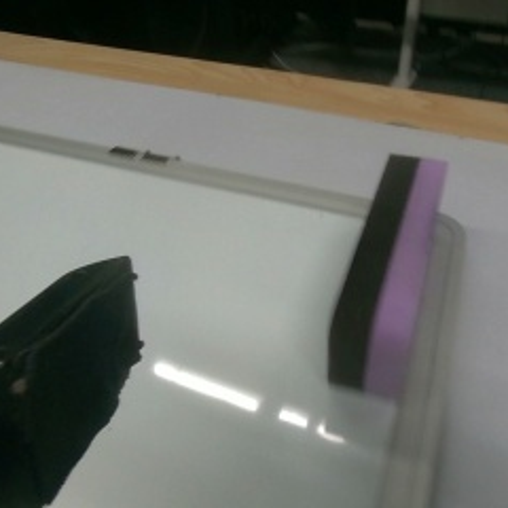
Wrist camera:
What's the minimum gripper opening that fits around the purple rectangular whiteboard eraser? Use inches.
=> ~1.1 inches
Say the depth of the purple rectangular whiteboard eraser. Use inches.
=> ~6.4 inches
